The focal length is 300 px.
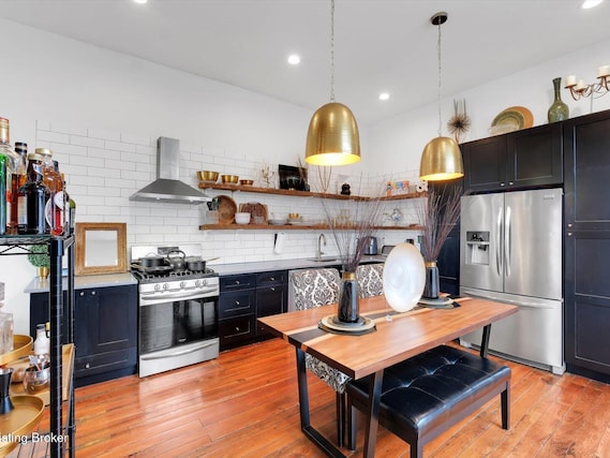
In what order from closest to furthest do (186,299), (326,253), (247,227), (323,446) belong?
(323,446) < (186,299) < (247,227) < (326,253)

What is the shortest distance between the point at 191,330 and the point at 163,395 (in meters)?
0.63

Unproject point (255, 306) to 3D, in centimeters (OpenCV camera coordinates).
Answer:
(-56, 87, 338)

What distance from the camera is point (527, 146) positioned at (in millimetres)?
3098

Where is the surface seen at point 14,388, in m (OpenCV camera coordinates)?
(-0.95, 0.52, 0.94)

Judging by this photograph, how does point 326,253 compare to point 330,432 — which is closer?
point 330,432

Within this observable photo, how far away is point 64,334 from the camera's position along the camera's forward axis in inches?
88.4

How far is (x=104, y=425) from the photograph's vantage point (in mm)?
1997

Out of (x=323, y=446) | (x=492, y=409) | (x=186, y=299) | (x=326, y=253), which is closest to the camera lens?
(x=323, y=446)

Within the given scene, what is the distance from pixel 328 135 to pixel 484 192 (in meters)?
2.60

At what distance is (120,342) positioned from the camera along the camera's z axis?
2581mm

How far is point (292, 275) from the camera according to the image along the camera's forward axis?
2255mm

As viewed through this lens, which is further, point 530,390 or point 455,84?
point 455,84

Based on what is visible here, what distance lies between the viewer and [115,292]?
2547mm

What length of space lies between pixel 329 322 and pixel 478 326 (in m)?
0.88

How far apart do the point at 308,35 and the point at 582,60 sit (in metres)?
2.77

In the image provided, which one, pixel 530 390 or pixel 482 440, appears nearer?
pixel 482 440

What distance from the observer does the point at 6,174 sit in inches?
28.1

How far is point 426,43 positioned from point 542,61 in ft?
4.78

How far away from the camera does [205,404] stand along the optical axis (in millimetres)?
2271

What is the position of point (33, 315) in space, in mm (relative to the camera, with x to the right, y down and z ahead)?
(-2071, 662, 2220)

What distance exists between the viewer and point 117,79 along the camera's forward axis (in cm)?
309

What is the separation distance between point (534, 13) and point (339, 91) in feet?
6.68
